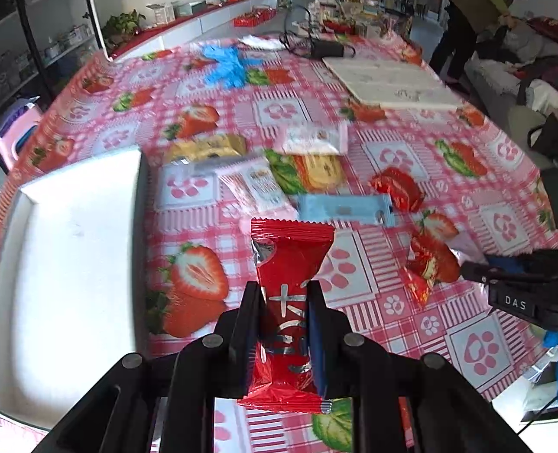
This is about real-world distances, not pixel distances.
Query: What is the Euclidean distance between pixel (x=173, y=326) and pixel (x=312, y=437)?
Result: 0.141 m
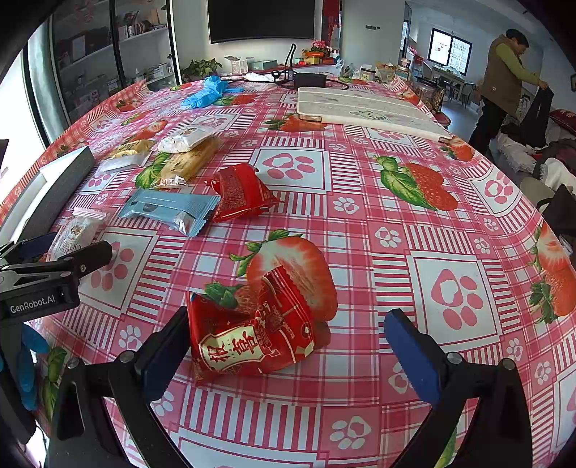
Query: What is the Euclidean distance between pixel (x=269, y=113) and pixel (x=373, y=191)?
Result: 0.211 m
